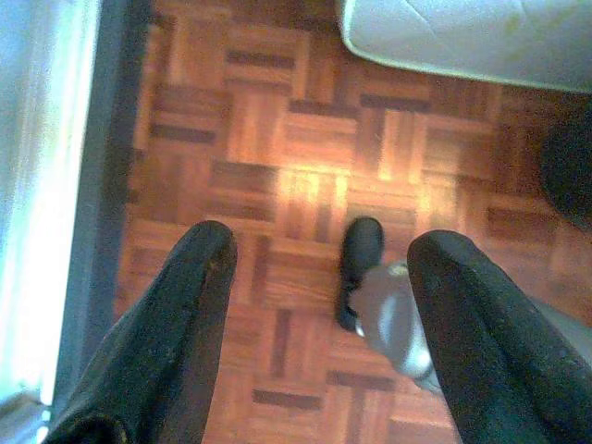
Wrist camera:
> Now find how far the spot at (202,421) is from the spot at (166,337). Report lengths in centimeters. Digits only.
2.5
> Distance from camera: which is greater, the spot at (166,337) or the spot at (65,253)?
spot at (65,253)
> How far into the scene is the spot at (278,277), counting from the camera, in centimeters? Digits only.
67.1
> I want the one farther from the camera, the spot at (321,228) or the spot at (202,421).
spot at (321,228)
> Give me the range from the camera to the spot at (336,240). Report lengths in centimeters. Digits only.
66.6
